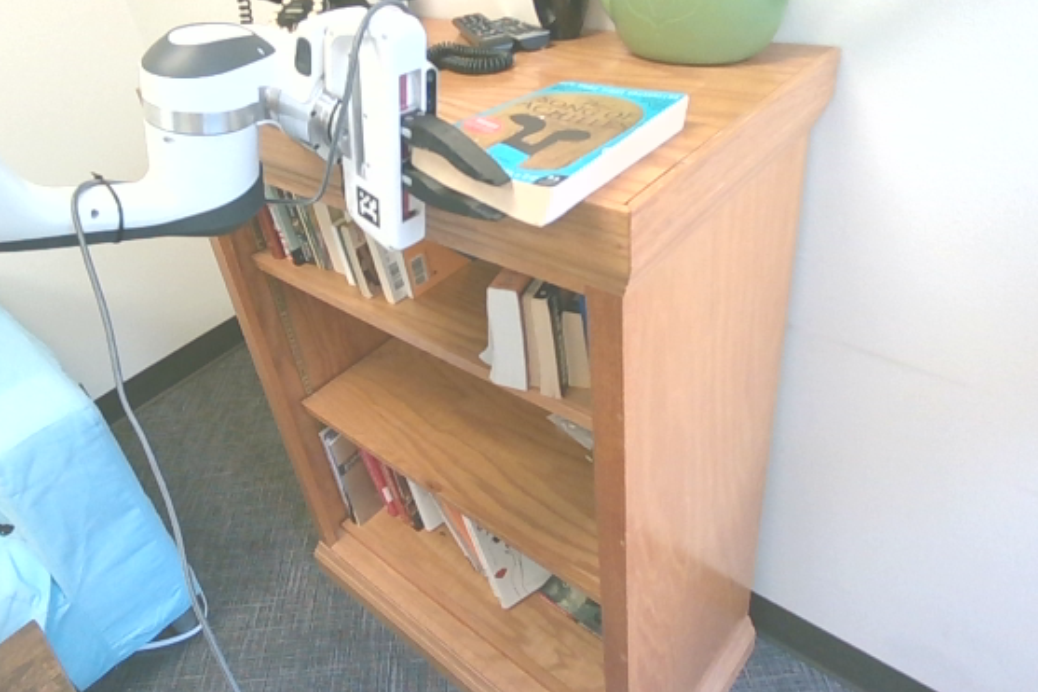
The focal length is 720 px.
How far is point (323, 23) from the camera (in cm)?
55.9
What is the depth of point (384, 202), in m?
0.610
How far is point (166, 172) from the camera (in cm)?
61.4
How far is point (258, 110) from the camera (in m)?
0.621
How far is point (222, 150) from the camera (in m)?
0.605
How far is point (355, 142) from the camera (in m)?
0.608
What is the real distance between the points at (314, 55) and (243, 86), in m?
0.071
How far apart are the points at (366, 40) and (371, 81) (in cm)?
3.1
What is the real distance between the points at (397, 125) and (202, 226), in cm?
20.5
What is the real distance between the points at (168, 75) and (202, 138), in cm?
5.5
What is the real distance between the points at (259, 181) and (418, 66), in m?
0.200
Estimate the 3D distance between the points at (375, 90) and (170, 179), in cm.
20.1
